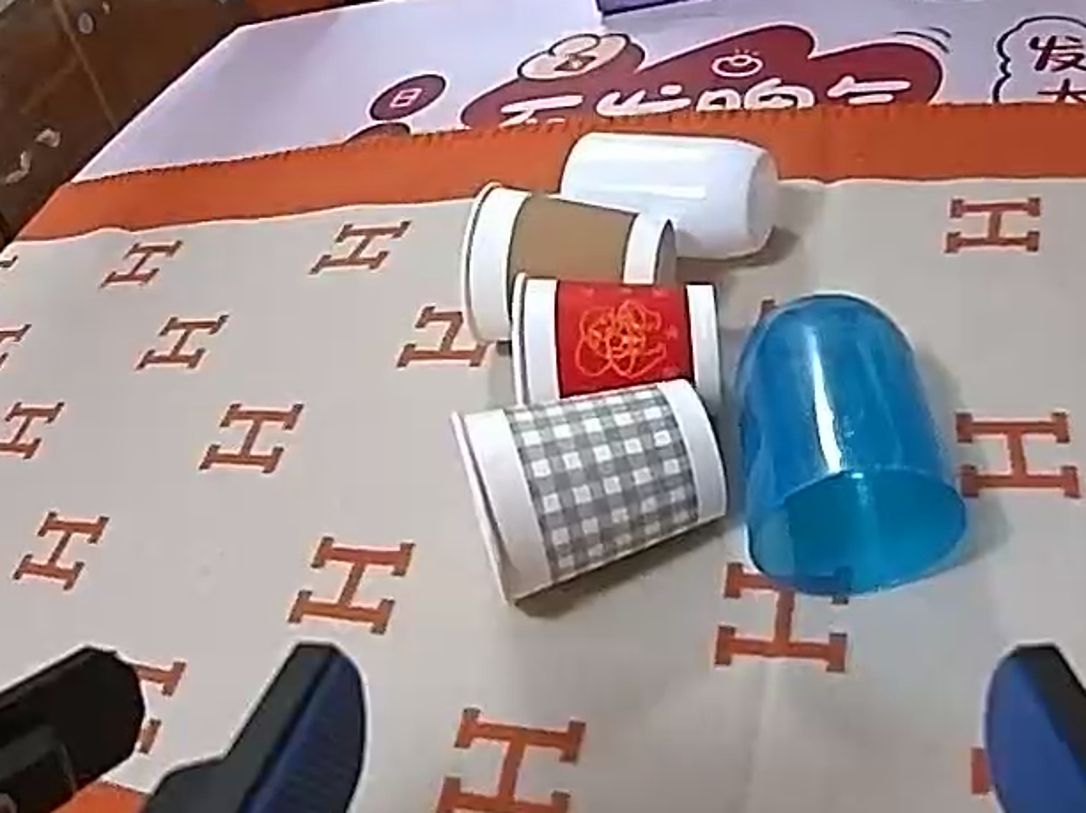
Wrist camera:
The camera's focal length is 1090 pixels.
Which has the larger depth value, the grey checked paper cup at <596, 487> or the brown-sleeved cup at <567, 236>? -> Looks like the brown-sleeved cup.
Which of the red paper cup at <613, 330> and the white cup at <670, 190> is at the front, depth-wise? -> Closer: the red paper cup
how wide the blue translucent plastic cup at <845, 459> is? Answer in centimeters. -> My estimate is 6.9cm.
How far from the red paper cup at <613, 330> is the grey checked paper cup at <596, 487>? Answer in centimeters. -> Around 7.4cm, point to point.
need distance the brown-sleeved cup at <567, 236> to the white cup at <670, 190>
Answer in centimeters. -> It comes to 5.9cm.
